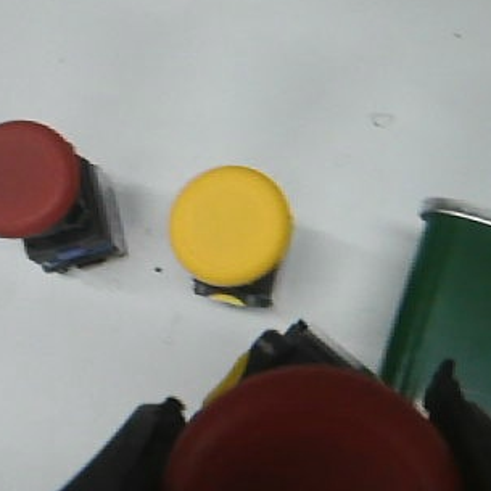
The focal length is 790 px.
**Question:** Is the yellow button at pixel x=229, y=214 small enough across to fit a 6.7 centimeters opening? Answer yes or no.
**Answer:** Yes

